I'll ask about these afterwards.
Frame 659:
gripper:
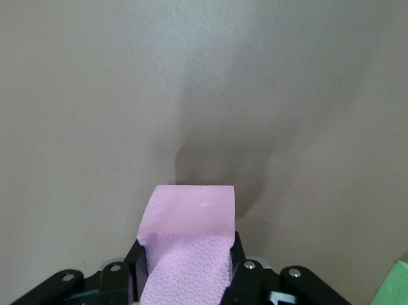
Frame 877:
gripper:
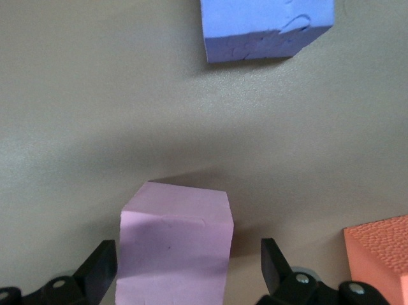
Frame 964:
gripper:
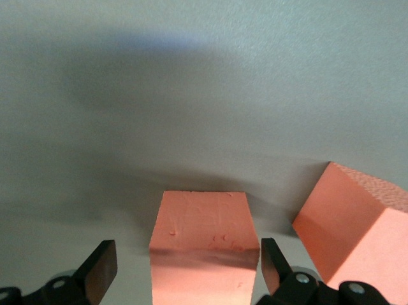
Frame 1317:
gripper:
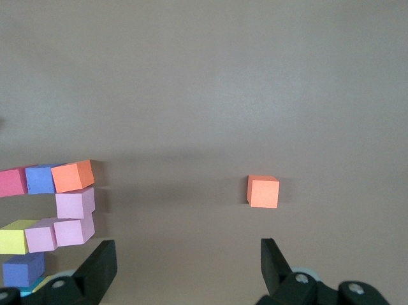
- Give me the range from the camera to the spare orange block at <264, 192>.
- Approximately 545 millimetres.
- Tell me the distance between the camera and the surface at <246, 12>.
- Approximately 556 millimetres.
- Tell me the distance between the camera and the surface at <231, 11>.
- Approximately 557 millimetres.
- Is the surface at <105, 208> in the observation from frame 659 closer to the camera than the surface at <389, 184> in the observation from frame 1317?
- Yes.
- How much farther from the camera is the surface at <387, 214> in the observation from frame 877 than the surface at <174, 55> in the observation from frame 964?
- 41 millimetres.
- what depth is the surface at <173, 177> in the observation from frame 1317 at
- Approximately 607 millimetres.
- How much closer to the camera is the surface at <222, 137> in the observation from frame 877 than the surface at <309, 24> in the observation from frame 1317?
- 372 millimetres.
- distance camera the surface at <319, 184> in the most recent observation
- Approximately 599 millimetres.
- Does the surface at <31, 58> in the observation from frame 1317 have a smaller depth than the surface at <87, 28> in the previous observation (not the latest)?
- No.
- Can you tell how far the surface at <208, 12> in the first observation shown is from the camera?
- Approximately 195 millimetres.
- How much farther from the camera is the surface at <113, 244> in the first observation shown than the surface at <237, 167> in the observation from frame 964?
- 58 millimetres.
